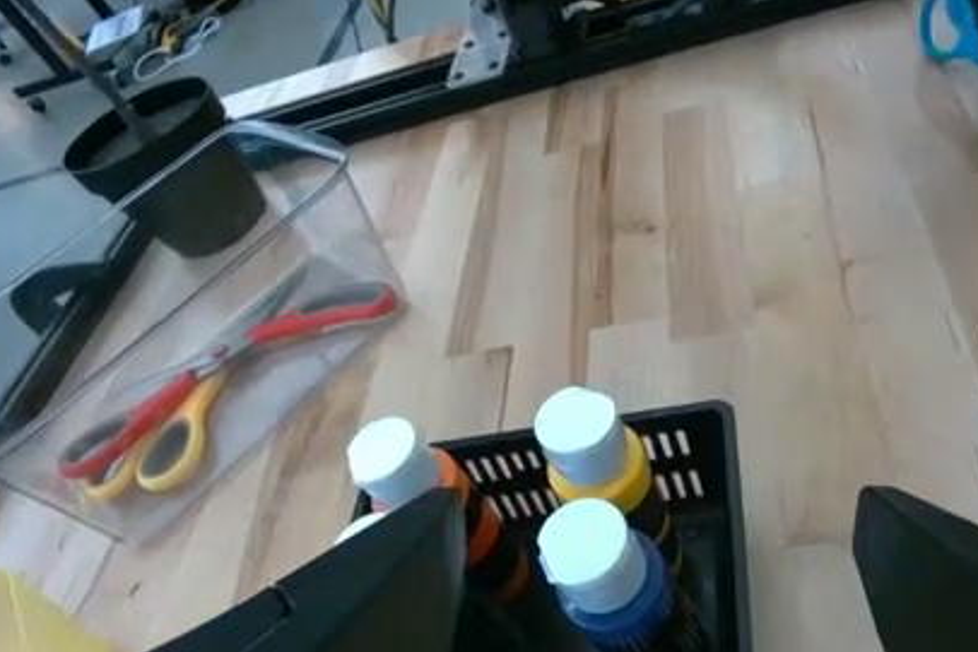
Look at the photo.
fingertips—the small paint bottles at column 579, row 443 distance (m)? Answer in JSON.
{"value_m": 0.129}
